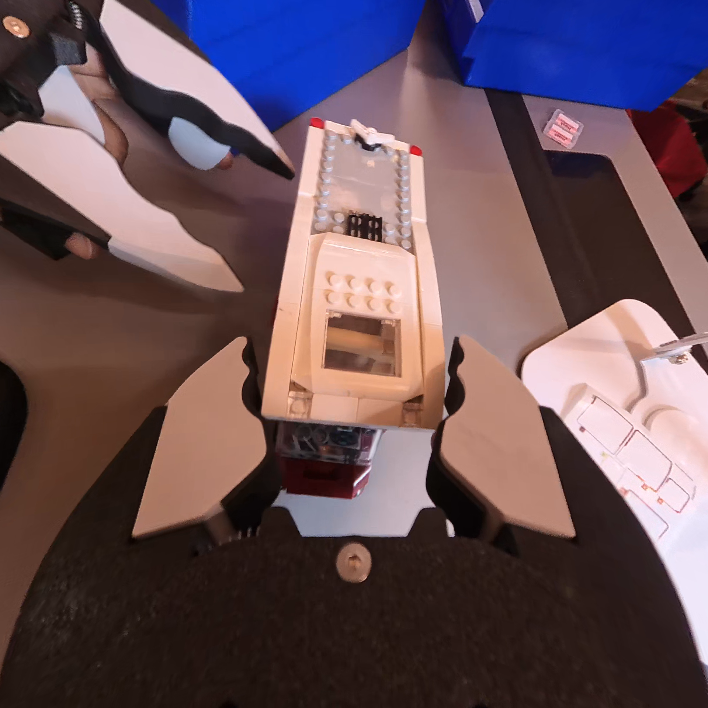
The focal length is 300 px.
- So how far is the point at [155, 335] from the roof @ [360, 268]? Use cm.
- 14.6 centimetres.
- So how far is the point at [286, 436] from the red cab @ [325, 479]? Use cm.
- 2.9 centimetres.
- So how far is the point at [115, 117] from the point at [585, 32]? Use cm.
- 42.6 centimetres.
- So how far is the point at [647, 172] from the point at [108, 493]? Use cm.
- 53.0 centimetres.
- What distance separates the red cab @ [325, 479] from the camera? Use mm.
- 138 millimetres.
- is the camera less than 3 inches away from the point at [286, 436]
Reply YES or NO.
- NO.
